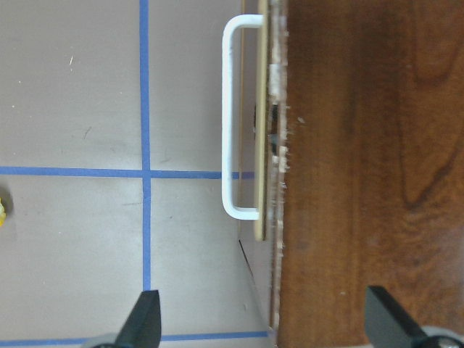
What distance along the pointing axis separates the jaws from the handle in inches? 4.6 inches
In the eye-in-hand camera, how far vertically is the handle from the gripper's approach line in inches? 6.4 inches up
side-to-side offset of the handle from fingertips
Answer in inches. 0.2 inches to the left
